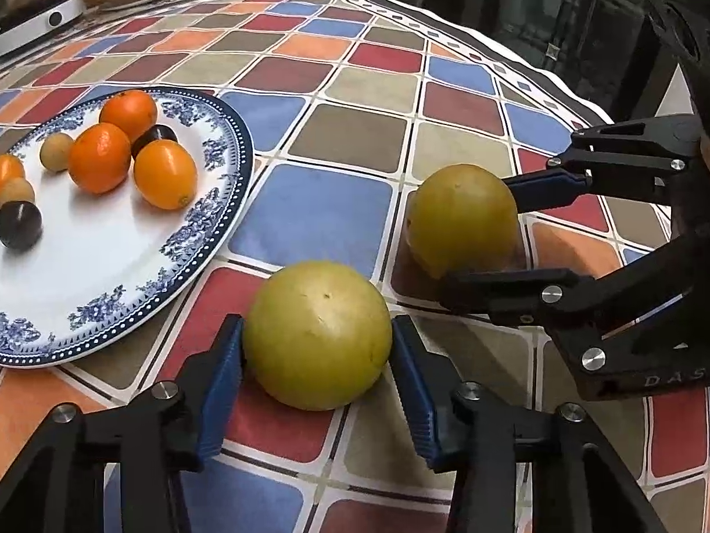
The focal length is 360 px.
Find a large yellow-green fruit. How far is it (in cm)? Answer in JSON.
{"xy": [316, 326], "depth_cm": 9.2}
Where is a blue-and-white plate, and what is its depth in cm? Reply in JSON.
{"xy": [110, 261], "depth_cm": 14.9}
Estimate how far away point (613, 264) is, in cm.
15.8
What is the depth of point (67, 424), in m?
0.057
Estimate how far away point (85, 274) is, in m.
0.144
